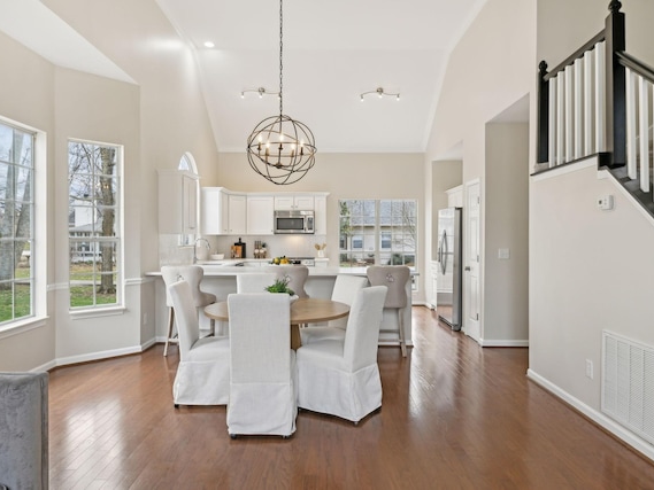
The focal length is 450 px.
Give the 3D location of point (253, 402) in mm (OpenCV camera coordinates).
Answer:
(-484, 1036, 2935)

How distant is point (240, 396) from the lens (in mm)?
2933

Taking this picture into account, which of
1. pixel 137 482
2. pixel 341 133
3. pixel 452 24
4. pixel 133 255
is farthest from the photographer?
pixel 341 133

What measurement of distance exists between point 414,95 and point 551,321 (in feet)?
16.2

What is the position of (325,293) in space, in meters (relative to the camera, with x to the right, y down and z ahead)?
(-0.02, 0.59, 5.45)

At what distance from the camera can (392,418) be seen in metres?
3.27

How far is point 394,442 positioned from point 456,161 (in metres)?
6.14

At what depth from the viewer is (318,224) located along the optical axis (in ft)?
27.9

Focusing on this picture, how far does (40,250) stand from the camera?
4283mm

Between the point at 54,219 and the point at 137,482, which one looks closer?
the point at 137,482

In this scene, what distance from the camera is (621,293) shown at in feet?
9.73

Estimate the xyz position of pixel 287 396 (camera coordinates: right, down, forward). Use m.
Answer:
(-0.26, 0.99, 2.92)

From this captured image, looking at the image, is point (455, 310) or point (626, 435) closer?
point (626, 435)

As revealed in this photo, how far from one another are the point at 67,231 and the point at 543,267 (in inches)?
180

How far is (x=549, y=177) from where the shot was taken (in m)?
3.90

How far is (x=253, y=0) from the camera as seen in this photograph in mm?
5462

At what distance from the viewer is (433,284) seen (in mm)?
7918

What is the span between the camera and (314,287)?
5.46m

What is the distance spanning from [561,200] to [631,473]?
2037 millimetres

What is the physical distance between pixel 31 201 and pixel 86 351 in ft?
5.34

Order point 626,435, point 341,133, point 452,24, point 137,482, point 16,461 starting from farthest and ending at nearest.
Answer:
point 341,133, point 452,24, point 626,435, point 137,482, point 16,461

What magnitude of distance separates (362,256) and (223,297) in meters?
3.92

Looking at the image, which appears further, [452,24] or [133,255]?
[452,24]
